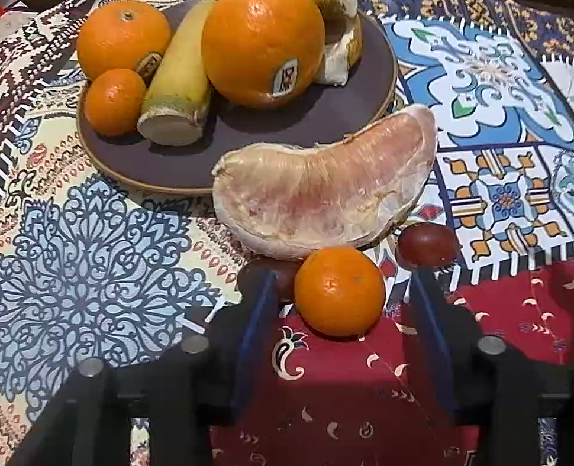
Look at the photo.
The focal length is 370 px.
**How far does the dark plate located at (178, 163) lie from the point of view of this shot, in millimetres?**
171 millimetres

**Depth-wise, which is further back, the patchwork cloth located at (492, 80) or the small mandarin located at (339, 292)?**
The patchwork cloth

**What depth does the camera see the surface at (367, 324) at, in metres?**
0.125 metres

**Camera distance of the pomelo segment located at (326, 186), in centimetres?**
13.9 centimetres

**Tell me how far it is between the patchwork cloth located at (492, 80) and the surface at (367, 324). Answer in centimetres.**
17.6 centimetres

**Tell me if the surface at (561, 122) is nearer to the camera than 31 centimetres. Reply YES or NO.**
YES

